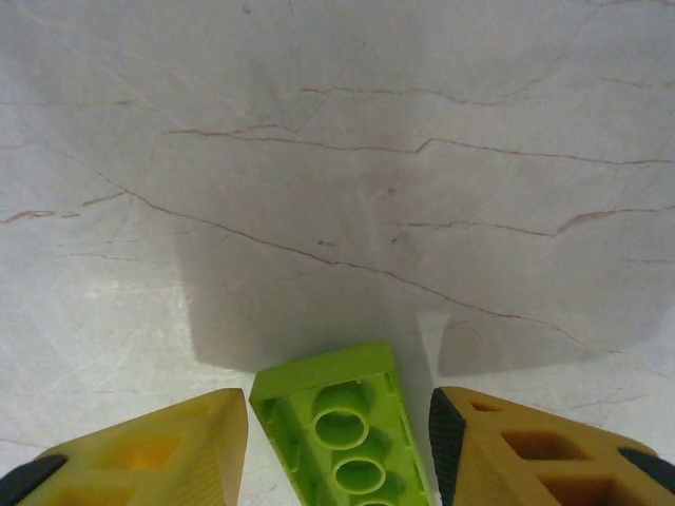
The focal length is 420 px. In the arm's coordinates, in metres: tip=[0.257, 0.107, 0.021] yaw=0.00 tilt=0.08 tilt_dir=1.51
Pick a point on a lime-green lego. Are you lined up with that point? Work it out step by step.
Lime-green lego: at (331, 413)
Spot straight below the gripper: (339, 410)
Gap right in the picture ≈ -0.002 m
Gap up in the picture ≈ -0.005 m
Picture right, in the arm's axes = (cos(yaw), sin(yaw)) = (cos(0.00), sin(0.00)) = (1.000, 0.000)
Picture up, in the arm's axes = (-sin(yaw), cos(yaw)) = (0.000, 1.000)
Move = gap right × picture right + gap up × picture up = -0.002 × (1.000, 0.000) + (-0.005) × (0.000, 1.000) = (-0.002, -0.005) m
Goal = tip + move = (0.257, 0.107) + (-0.002, -0.005) = (0.255, 0.102) m
Length of the move = √((-0.002)² + (-0.005)²) = 0.005 m
Lined up (within 0.02 m)? 0.005 < 0.02, so yes
